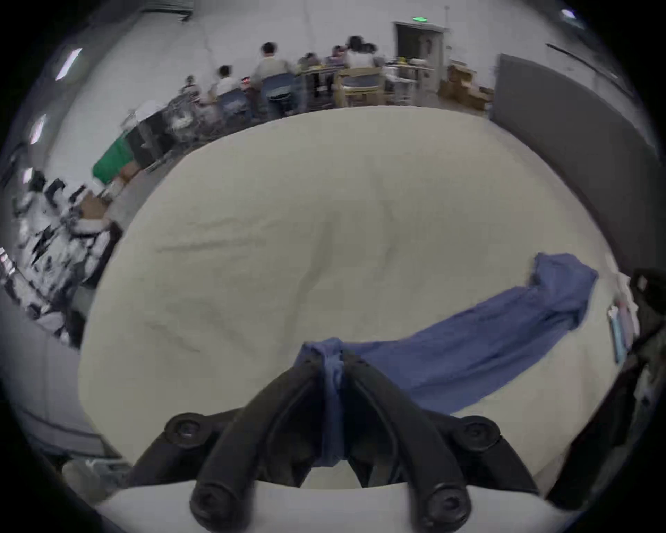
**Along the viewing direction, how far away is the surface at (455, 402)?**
15.0 centimeters

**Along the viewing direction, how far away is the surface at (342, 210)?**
37.8 centimeters

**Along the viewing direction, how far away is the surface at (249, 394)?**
22.2 centimeters

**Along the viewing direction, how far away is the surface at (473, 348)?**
16.7 centimeters

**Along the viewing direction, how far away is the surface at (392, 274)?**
29.1 centimeters

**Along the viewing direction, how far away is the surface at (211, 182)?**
56.1 centimeters

